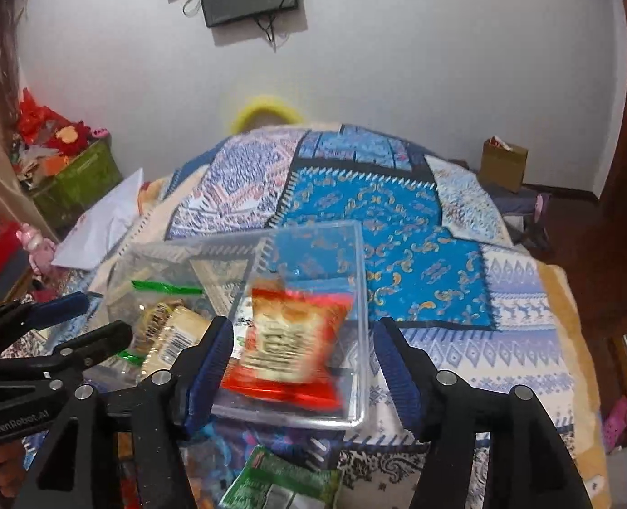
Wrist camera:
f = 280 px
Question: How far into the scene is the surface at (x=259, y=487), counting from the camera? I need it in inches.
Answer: 5.3 inches

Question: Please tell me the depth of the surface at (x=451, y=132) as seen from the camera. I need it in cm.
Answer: 115.2 centimeters

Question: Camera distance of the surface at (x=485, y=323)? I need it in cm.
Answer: 23.2 centimeters

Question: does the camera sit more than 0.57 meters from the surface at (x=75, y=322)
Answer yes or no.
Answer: no

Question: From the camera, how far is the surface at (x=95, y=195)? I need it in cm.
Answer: 118.8 centimeters

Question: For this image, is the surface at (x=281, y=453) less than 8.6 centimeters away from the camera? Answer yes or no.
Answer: no

